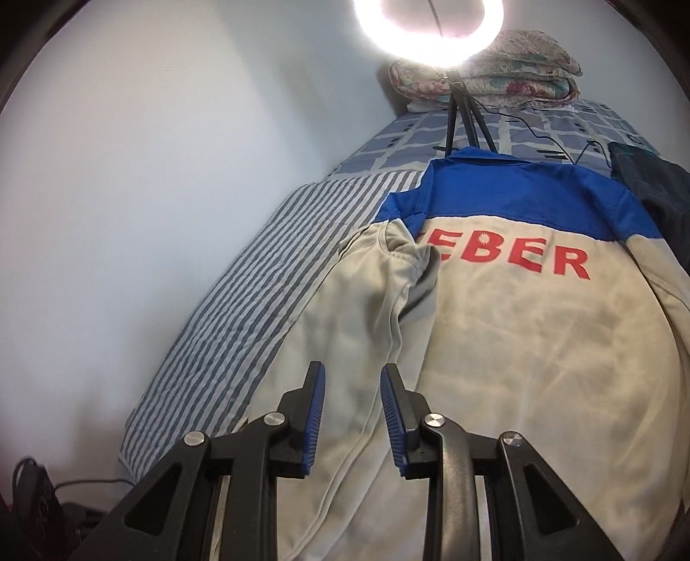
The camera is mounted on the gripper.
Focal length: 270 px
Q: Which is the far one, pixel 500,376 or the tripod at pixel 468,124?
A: the tripod at pixel 468,124
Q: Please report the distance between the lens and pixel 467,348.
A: 190mm
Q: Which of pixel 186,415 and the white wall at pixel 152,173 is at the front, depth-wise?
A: pixel 186,415
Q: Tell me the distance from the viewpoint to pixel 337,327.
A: 237mm
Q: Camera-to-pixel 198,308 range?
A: 444mm
